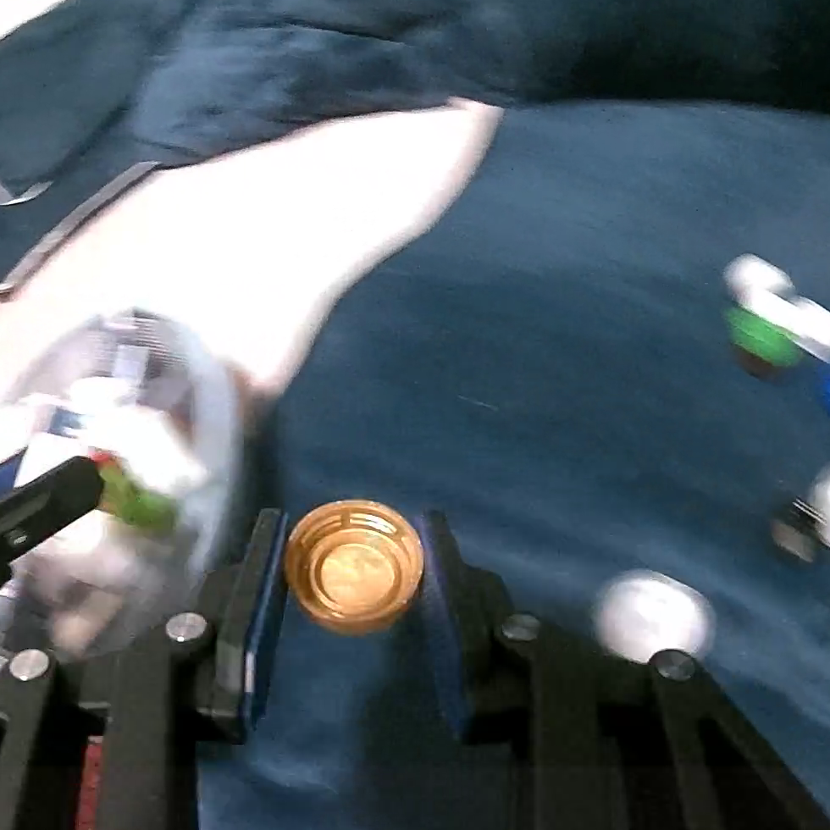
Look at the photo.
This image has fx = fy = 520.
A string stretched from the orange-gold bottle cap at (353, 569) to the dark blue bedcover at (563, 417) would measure 6.1 inches.
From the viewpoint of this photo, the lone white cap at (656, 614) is 6.4 inches away.
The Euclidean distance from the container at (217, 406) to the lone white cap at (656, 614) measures 8.1 inches.
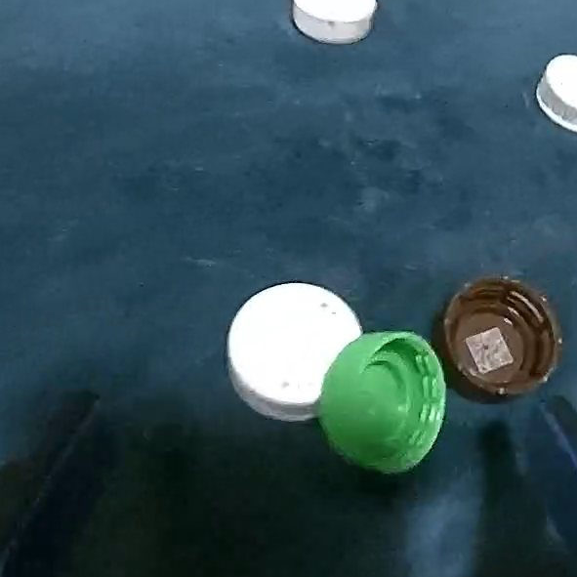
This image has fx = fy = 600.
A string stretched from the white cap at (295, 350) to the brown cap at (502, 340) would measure 1.9 inches.
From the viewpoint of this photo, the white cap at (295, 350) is 5.0 inches away.
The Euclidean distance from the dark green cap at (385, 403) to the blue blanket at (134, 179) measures 3.7 inches.
